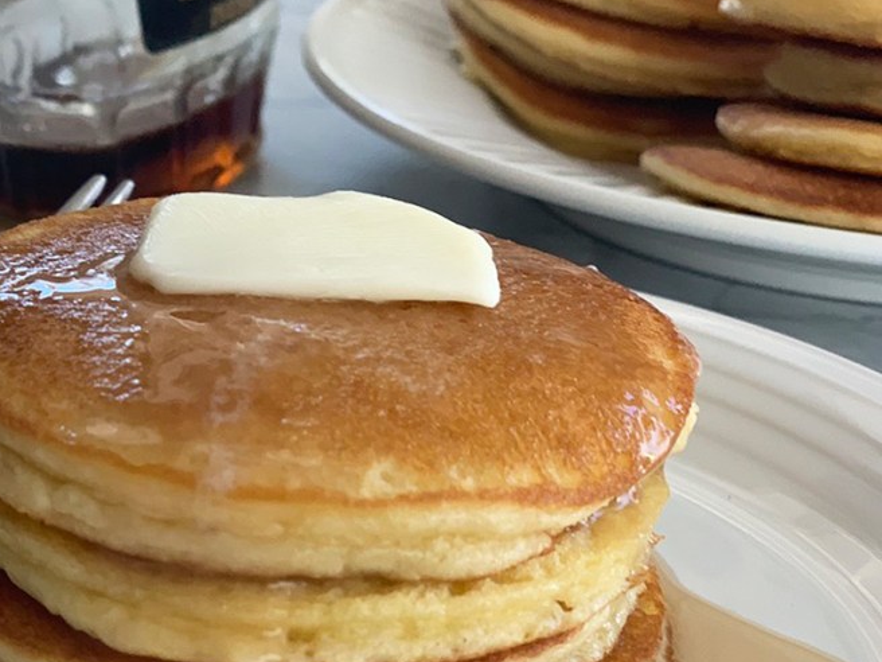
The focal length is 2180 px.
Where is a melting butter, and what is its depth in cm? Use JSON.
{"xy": [312, 250], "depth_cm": 30.0}
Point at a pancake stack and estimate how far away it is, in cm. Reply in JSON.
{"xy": [287, 533], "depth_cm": 26.5}
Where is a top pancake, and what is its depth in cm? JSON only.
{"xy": [312, 377], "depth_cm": 27.2}
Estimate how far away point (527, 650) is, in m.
0.28
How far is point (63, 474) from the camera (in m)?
0.27
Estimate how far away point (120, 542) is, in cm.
27.0
